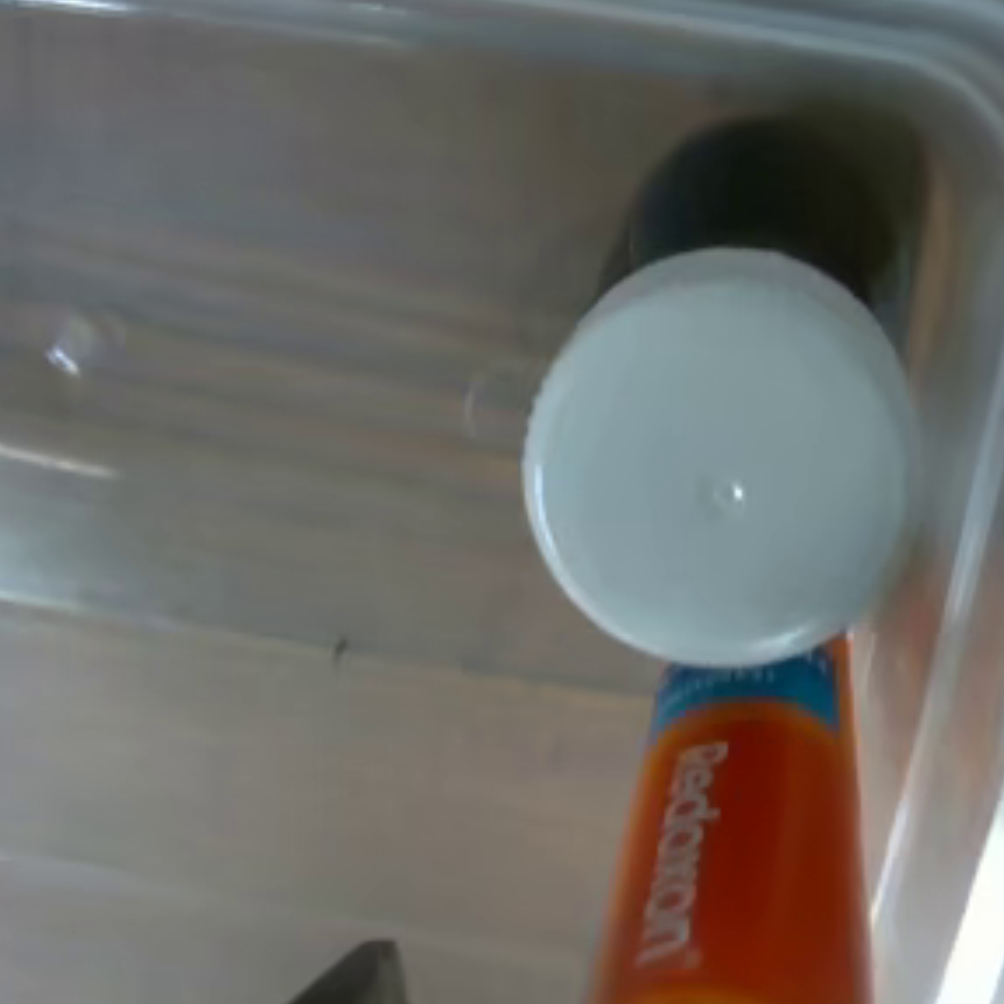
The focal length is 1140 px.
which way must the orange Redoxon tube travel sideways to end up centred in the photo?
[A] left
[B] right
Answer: A
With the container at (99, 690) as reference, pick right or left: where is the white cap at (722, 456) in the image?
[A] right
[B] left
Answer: A
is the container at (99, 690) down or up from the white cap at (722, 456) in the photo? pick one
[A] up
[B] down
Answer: B
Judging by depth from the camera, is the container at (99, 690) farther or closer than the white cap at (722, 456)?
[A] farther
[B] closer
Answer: A
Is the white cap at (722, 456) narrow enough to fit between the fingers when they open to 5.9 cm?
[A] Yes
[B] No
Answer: A
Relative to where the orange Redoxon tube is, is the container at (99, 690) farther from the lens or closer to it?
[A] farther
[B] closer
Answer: A
